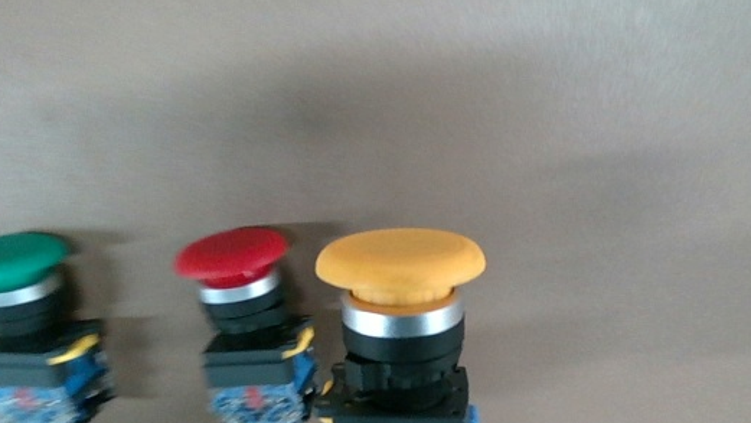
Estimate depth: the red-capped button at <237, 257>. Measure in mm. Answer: ~197mm
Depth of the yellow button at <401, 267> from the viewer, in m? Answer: ~0.128m
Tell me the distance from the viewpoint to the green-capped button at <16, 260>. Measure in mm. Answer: ~203mm
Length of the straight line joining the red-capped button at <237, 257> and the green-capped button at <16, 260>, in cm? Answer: ~8.4cm
